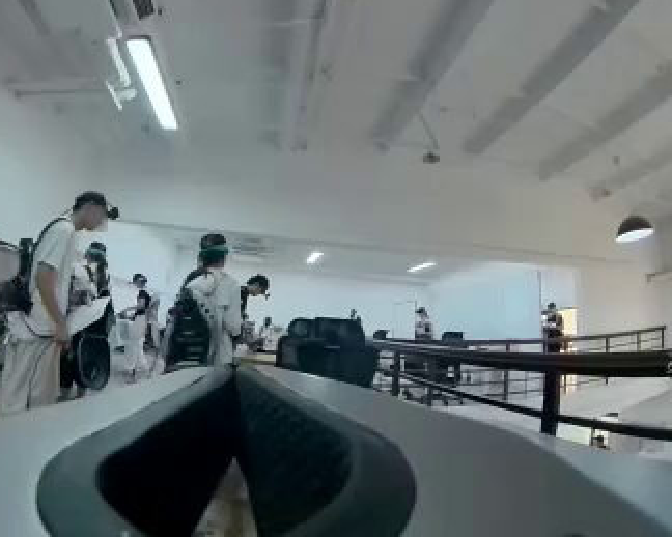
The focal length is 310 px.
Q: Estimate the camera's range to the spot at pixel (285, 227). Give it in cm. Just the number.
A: 387.1
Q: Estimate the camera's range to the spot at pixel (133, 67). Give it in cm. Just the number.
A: 174.6
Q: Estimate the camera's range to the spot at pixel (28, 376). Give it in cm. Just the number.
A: 121.9
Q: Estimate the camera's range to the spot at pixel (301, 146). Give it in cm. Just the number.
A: 387.6
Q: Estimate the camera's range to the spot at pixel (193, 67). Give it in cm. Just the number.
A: 242.2
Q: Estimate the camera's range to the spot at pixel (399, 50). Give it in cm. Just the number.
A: 263.0
